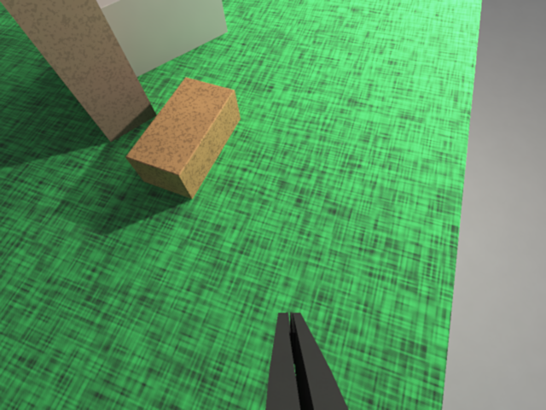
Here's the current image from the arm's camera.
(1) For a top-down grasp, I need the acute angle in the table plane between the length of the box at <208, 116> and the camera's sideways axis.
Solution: 67 deg.
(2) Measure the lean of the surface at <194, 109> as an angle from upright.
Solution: 90 deg.
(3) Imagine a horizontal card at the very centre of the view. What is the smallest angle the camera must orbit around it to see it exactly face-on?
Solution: 28 deg.
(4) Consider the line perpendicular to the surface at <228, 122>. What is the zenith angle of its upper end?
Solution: 90 deg.
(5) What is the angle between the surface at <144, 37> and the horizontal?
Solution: 90 deg.
